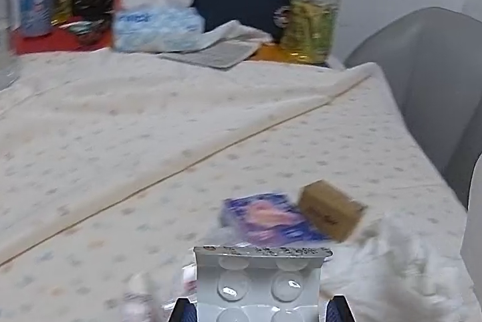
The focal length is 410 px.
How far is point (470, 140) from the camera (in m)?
0.638
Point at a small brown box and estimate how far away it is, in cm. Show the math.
Location: (327, 211)
Edge pixels: (300, 192), (356, 228)
Apparent span = √((356 − 300)² + (228 − 192)²) = 67 px
Actual span ≈ 5.1 cm
Depth = focal length × actual span / apparent span = 410 × 5.1 / 67 = 31.2 cm
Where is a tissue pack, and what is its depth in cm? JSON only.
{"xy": [156, 21], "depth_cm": 57.1}
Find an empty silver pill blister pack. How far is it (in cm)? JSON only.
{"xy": [259, 306], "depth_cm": 12.7}
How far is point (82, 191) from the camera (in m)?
0.302
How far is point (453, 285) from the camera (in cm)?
26.9
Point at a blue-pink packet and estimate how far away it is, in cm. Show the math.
Location: (269, 219)
Edge pixels: (221, 219), (307, 219)
Apparent span = 307 − 221 = 86 px
Actual span ≈ 6.3 cm
Depth = focal length × actual span / apparent span = 410 × 6.3 / 86 = 30.0 cm
